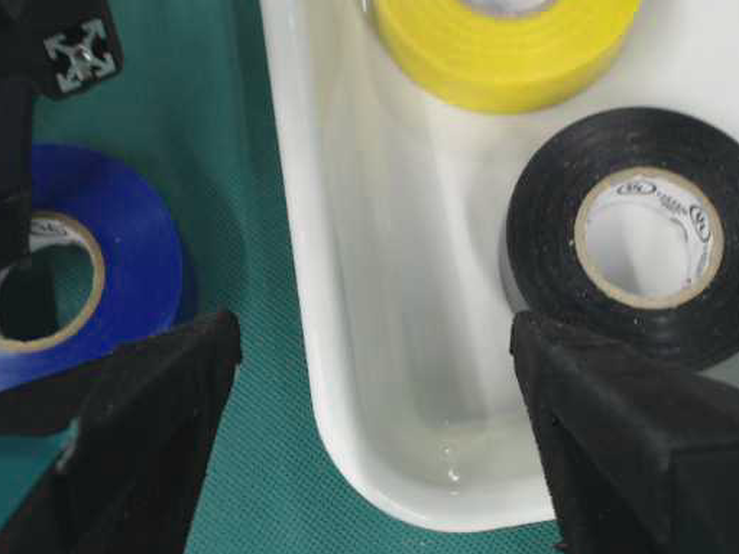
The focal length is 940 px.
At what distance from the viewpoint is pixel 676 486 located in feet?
0.287

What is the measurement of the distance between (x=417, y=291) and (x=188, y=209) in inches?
2.62

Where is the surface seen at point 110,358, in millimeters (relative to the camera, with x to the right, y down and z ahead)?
(-34, 11, 123)

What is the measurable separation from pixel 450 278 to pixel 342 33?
7.6cm

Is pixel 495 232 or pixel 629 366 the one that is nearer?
pixel 629 366

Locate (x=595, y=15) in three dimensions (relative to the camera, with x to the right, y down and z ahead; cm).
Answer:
(5.9, -6.9, 24.7)

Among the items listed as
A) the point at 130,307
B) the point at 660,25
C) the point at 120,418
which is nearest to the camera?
the point at 120,418

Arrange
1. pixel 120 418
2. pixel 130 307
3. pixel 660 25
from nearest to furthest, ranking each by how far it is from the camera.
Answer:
pixel 120 418, pixel 130 307, pixel 660 25

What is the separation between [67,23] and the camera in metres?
0.184

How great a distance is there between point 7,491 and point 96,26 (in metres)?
0.128

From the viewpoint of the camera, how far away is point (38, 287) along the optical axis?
0.825 feet

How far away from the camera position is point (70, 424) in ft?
0.319

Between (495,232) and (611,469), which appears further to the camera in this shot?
(495,232)

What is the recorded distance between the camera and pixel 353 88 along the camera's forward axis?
10.28 inches

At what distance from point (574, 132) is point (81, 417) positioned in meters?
0.169

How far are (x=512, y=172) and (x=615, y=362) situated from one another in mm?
142

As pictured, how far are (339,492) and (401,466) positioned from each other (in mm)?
44

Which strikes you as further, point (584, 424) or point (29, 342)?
point (29, 342)

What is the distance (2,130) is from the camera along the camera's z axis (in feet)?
0.637

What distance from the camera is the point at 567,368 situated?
122 mm

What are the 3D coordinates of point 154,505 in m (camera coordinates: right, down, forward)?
(-0.029, 0.030, 0.125)

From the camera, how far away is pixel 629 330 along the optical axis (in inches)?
8.73

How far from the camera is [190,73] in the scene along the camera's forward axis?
0.270m
